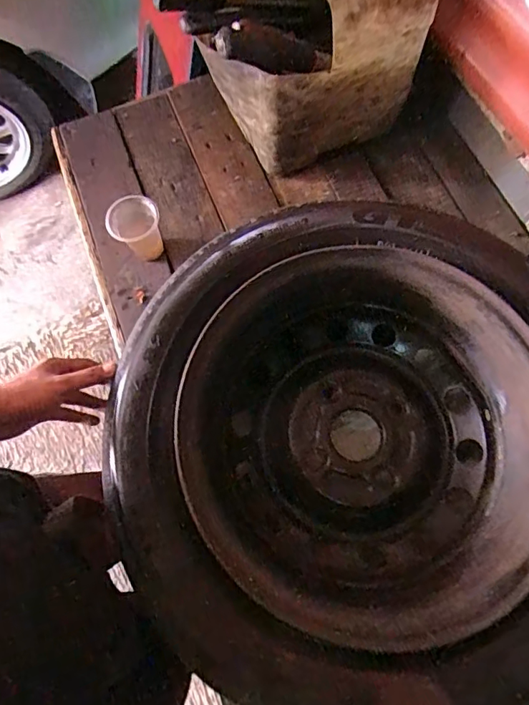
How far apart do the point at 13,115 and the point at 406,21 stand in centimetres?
123.4

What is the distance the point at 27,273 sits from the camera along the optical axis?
61.51 inches

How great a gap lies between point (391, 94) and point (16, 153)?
1263mm

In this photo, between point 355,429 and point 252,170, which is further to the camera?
point 252,170

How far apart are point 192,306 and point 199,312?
0.49 inches

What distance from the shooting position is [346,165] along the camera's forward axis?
787 mm

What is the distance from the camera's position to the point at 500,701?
1.485 feet

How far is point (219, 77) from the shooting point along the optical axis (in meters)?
0.68

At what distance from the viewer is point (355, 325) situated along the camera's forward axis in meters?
0.63

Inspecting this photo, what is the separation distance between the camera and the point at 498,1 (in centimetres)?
55.8

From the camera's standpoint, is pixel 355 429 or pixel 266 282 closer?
pixel 266 282

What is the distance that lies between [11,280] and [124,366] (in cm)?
124.4

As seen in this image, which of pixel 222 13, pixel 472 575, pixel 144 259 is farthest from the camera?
pixel 144 259

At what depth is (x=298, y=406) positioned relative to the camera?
23.80 inches

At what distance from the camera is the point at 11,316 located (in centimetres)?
154.8

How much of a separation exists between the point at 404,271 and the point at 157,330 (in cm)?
28.0

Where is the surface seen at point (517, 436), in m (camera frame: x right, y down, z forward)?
(0.268, 0.088, 0.540)

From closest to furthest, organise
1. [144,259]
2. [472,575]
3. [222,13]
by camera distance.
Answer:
[472,575]
[222,13]
[144,259]

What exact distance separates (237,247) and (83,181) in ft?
1.25

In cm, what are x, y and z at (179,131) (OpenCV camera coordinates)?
(-14.6, -37.9, 83.0)

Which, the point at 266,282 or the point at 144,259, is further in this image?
the point at 144,259

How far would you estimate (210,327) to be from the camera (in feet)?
1.75

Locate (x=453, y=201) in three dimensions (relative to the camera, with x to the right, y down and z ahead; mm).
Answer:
(299, -240, 776)
